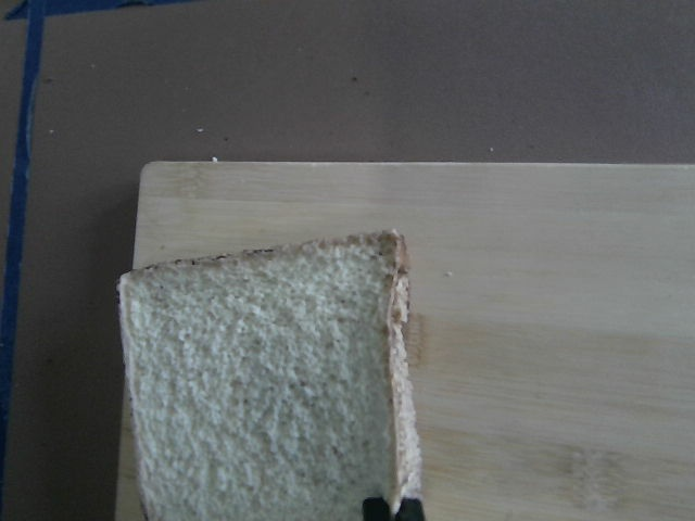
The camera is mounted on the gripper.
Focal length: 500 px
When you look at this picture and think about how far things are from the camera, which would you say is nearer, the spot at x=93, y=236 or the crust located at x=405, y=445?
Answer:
crust located at x=405, y=445
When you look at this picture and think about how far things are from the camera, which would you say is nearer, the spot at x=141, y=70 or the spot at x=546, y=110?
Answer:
spot at x=546, y=110
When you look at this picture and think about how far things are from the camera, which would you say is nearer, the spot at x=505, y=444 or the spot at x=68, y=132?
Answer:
spot at x=505, y=444
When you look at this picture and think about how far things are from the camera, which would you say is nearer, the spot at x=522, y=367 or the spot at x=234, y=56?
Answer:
spot at x=522, y=367
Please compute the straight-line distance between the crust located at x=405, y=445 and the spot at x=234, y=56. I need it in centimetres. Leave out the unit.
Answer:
17.6
